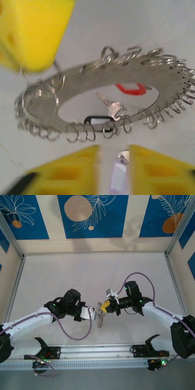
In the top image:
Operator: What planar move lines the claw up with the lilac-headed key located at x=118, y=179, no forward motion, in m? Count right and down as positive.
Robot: (+0.006, +0.119)
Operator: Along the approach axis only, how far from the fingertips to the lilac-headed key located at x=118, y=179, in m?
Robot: 0.073
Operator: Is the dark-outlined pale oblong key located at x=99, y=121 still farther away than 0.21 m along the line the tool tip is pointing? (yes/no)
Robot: no
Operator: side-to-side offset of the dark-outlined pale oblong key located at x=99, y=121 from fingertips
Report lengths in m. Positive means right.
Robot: -0.020
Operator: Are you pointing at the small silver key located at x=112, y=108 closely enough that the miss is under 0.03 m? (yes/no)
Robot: no
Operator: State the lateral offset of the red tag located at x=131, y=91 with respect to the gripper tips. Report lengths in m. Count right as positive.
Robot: +0.024
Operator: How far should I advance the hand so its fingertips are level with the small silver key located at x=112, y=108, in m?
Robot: 0.134
